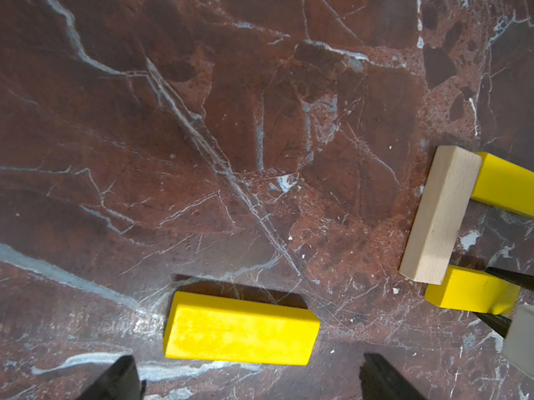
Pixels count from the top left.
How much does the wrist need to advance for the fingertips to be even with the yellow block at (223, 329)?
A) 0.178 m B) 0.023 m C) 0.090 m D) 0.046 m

D

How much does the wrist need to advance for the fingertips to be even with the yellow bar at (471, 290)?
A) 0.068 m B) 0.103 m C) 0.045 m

B

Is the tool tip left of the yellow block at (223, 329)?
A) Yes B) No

B

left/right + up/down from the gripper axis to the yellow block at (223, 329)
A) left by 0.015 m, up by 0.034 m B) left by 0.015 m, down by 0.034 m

B

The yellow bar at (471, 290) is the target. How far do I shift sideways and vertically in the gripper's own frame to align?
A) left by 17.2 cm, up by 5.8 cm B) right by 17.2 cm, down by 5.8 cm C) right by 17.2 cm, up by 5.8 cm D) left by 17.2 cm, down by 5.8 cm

B

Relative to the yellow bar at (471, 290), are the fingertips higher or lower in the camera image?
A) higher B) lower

B

